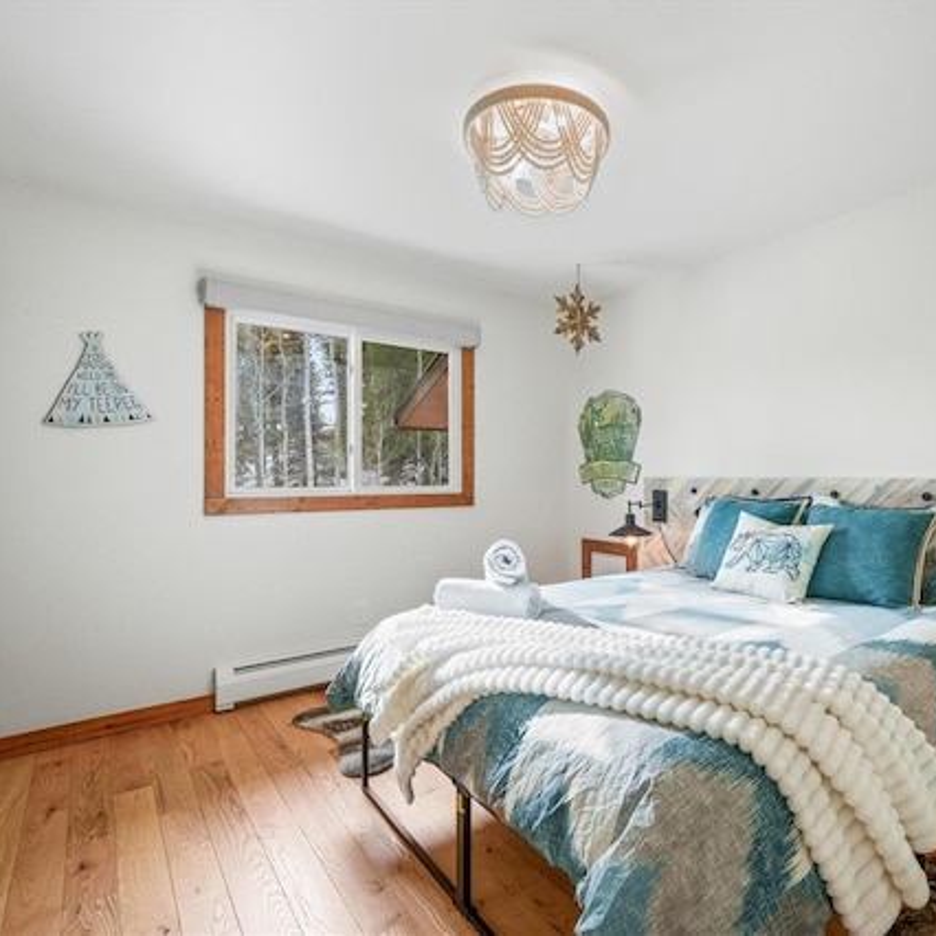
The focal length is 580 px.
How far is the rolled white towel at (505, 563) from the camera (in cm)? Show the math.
Edge pixels: (504, 539), (504, 586)
True size ≈ 16.4 cm
Size in the image = 586 − 539 = 47 px
Depth = focal length × true size ÷ size in the image = 580 × 16.4 ÷ 47 = 202.4 cm
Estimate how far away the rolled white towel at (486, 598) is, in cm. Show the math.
Edge pixels: (431, 595), (542, 601)
True size ≈ 37.0 cm
Size in the image = √((542 − 431)² + (601 − 595)²) = 111 px
Depth = focal length × true size ÷ size in the image = 580 × 37.0 ÷ 111 = 193.3 cm
